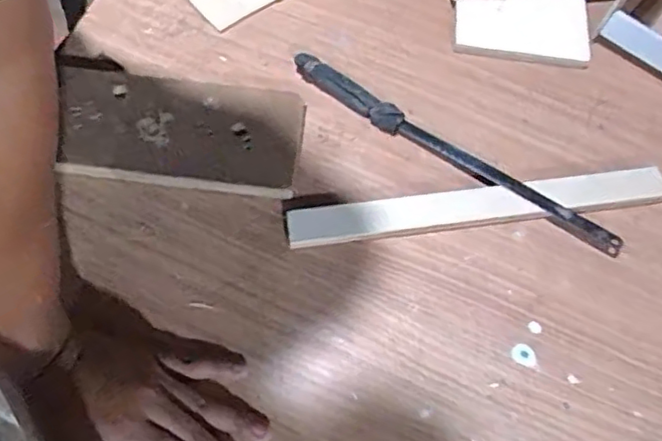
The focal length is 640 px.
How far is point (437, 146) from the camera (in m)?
0.533
